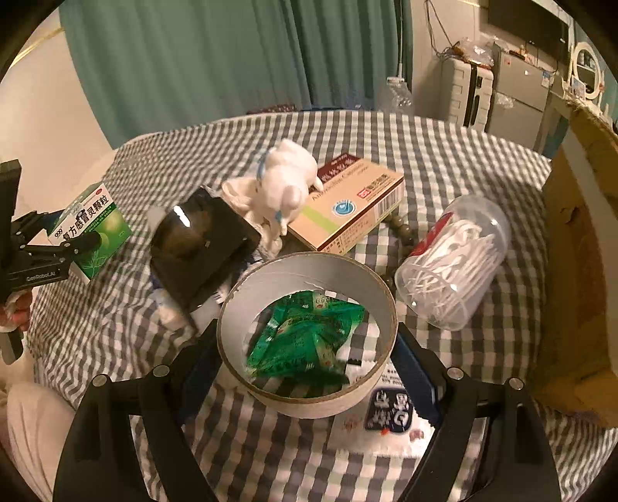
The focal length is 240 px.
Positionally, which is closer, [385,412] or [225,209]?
[385,412]

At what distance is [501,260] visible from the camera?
12.5cm

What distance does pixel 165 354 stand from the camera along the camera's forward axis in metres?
0.165

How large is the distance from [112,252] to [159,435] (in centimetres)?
22.3

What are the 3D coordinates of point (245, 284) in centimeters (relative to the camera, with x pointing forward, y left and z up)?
(11.1, 3.0, -1.2)

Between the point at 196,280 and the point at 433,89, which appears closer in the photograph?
the point at 196,280

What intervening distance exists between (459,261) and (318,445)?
146 millimetres

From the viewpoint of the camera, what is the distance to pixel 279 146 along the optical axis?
0.531ft

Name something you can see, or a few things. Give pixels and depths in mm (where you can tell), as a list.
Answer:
- white plush toy (282, 193): 149 mm
- printed packet (390, 417): 112 mm
- white tape ring (309, 332)
- black dish (201, 247): 132 mm
- tan medicine box (348, 205): 174 mm
- cardboard box (579, 247)

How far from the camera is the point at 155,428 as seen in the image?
42mm

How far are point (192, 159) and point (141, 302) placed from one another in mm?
253

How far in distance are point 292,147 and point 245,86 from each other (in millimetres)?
1361

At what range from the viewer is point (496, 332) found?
0.128 m

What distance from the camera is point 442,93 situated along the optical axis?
3.624 feet

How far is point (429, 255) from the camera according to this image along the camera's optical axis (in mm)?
133

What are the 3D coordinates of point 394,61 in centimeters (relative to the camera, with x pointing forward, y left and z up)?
(119.3, -61.1, 140.8)

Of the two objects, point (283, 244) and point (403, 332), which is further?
point (283, 244)

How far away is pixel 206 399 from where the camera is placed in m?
0.145
